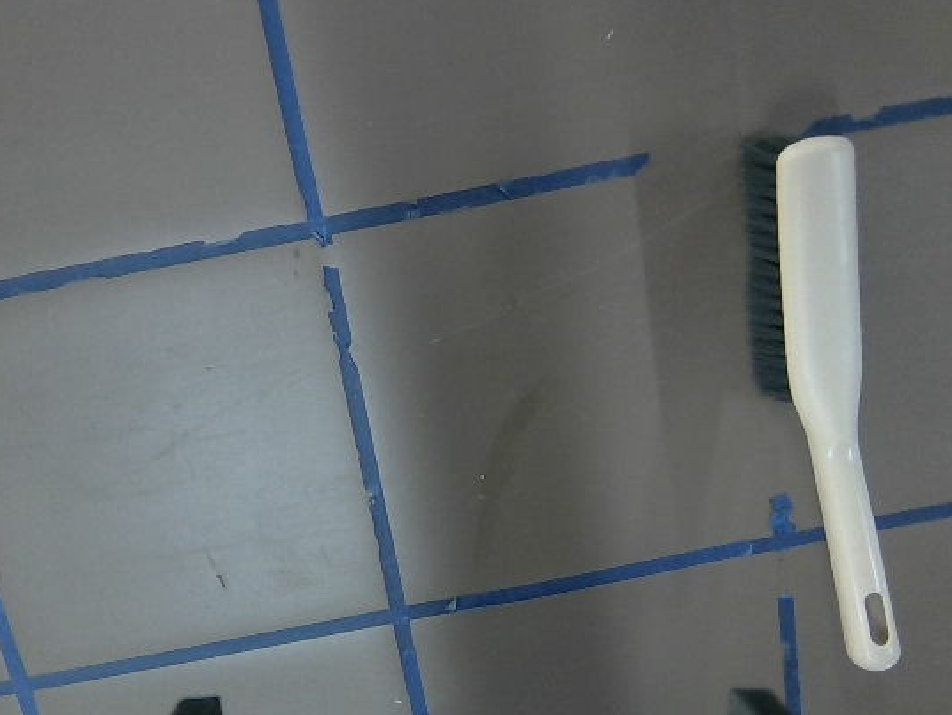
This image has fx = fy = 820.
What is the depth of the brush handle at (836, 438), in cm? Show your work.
Real span ≈ 28.2 cm
Edges: (809, 139), (857, 664)
Span in pixels = √((857 − 809)² + (664 − 139)²) = 527 px
Distance from the camera = focal length × real span / span in pixels = 820 × 28.2 / 527 = 43.9 cm
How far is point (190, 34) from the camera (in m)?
0.427
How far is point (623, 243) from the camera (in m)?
0.461
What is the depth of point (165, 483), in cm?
48.9
